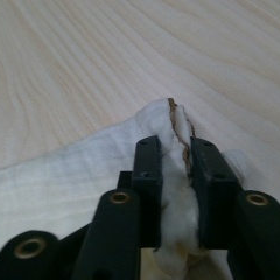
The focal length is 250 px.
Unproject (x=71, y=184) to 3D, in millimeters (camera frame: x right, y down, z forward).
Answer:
(-25, 16, 92)

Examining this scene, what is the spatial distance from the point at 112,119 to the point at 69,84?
0.036 m

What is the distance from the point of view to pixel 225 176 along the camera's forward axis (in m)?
0.070

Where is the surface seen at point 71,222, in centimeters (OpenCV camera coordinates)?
(-2.4, 2.9, 8.9)

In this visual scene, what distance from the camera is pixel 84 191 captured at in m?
0.092

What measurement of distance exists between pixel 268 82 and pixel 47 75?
0.404 ft

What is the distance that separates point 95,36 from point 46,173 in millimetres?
100

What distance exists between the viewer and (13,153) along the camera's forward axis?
0.425 ft

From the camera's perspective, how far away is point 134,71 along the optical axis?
14.3 centimetres

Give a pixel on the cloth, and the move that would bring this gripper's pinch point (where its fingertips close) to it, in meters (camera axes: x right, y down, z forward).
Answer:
(17,210), offset (-0.056, 0.018, -0.022)

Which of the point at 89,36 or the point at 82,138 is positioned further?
the point at 89,36

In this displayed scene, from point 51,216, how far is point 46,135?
2.13 inches

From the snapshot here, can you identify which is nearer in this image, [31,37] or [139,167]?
[139,167]

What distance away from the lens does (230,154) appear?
0.114m

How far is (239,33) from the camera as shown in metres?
0.145

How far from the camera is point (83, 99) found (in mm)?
139

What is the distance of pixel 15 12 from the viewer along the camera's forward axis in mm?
178

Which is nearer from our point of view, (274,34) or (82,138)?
(82,138)
